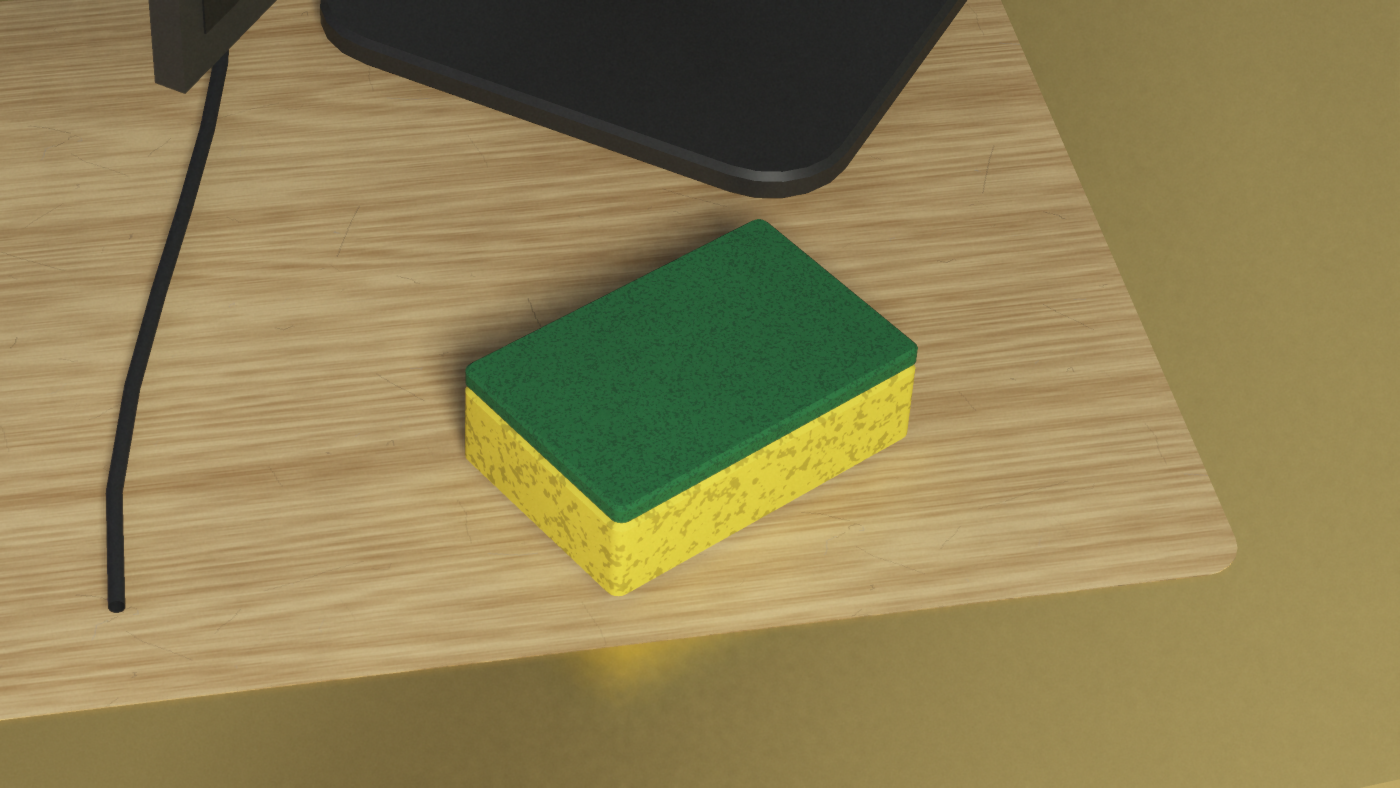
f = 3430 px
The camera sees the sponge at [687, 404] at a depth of 86.8 cm.
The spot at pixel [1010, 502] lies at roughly 89.5 cm from the camera.
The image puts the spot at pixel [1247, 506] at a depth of 89.9 cm.
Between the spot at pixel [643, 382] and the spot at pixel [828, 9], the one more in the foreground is the spot at pixel [643, 382].
